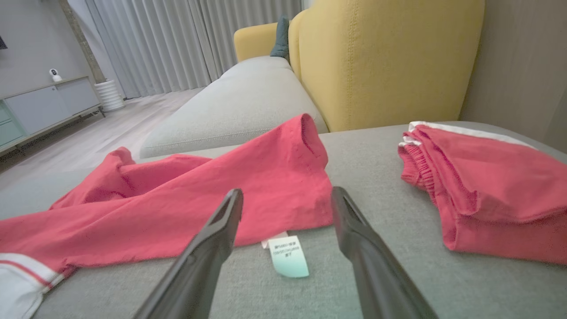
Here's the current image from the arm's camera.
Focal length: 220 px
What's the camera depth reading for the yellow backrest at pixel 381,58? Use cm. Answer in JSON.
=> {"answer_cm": 44.9}
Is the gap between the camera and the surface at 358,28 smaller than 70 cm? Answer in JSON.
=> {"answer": true}
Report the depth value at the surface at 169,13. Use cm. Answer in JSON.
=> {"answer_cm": 295.3}
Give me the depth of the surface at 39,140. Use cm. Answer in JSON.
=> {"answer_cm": 214.6}
